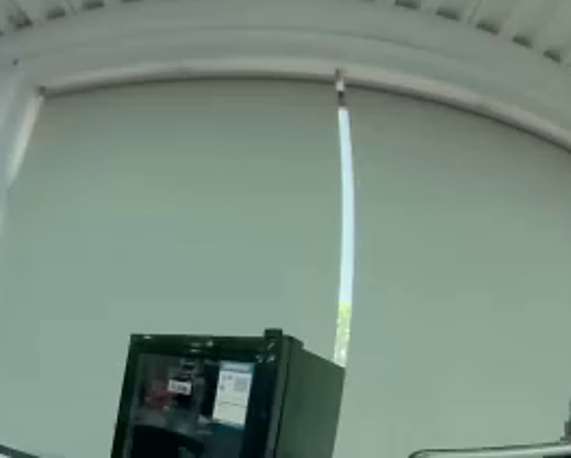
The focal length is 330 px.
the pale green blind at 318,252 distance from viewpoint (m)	1.5
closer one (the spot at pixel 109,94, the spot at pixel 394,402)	spot at pixel 394,402
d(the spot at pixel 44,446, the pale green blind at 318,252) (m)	1.5
